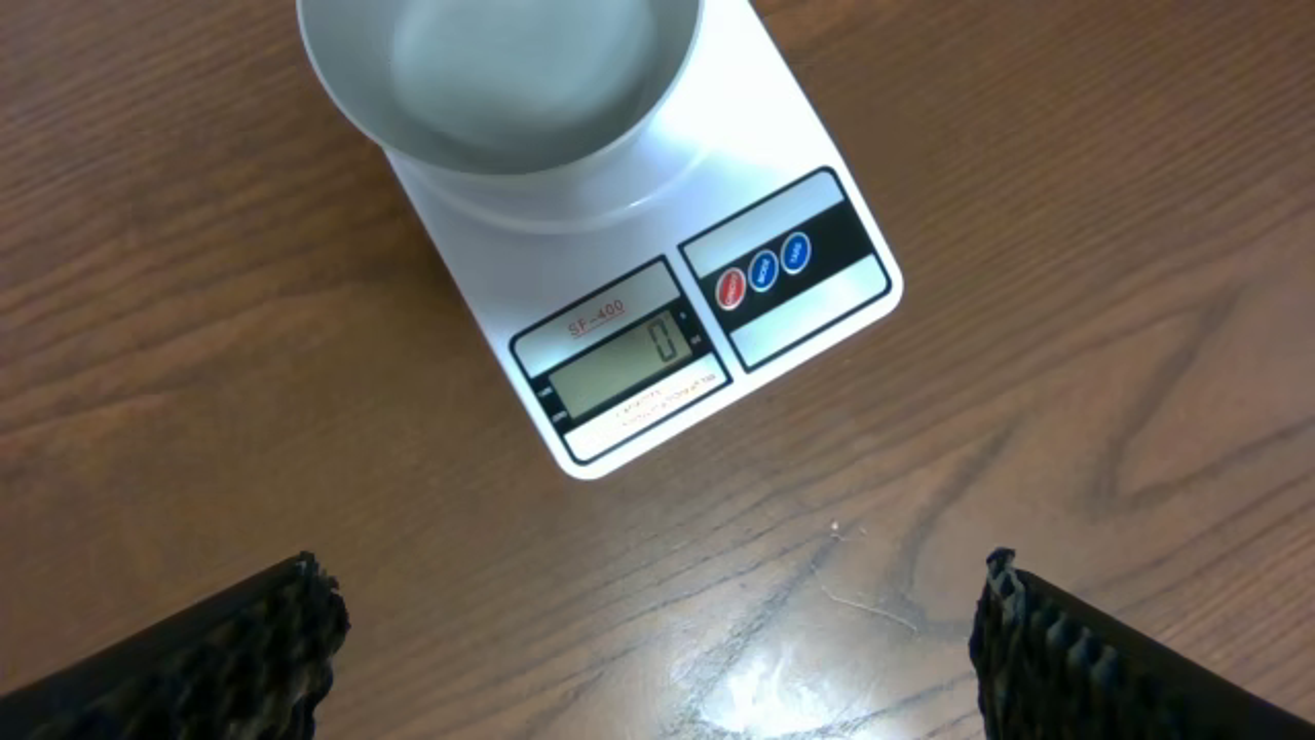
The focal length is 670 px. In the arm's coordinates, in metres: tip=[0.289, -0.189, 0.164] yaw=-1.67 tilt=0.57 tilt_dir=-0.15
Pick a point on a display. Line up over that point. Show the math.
Display: pixel (650, 348)
Spot straight below the gripper: (646, 504)
Offset right in the picture ≈ 0.000 m
Offset up in the picture ≈ 0.058 m
Picture right, in the arm's axes = (cos(yaw), sin(yaw)) = (cos(-1.67), sin(-1.67)) = (-0.099, -0.995)
Picture up, in the arm's axes = (-sin(yaw), cos(yaw)) = (0.995, -0.099)
Move = offset right × picture right + offset up × picture up = 0.000 × (-0.099, -0.995) + 0.058 × (0.995, -0.099) = (0.058, -0.006) m
New position = tip + move = (0.289, -0.189) + (0.058, -0.006) = (0.347, -0.195) m
Length of the move = √(0.058² + (-0.006)²) = 0.058 m
Lined up already (within 0.02 m)? 0.058 ≥ 0.02, so no
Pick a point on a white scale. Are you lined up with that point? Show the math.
White scale: pixel (672, 276)
Spot straight below the gripper: (646, 504)
Offset right in the picture ≈ 0.009 m
Offset up in the picture ≈ 0.085 m
Picture right, in the arm's axes = (cos(yaw), sin(yaw)) = (cos(-1.67), sin(-1.67)) = (-0.099, -0.995)
Picture up, in the arm's axes = (-sin(yaw), cos(yaw)) = (0.995, -0.099)
Move = offset right × picture right + offset up × picture up = 0.009 × (-0.099, -0.995) + 0.085 × (0.995, -0.099) = (0.084, -0.017) m
New position = tip + move = (0.289, -0.189) + (0.084, -0.017) = (0.373, -0.206) m
Length of the move = √(0.084² + (-0.017)²) = 0.086 m
Lined up (within 0.02 m)? 0.086 ≥ 0.02, so no
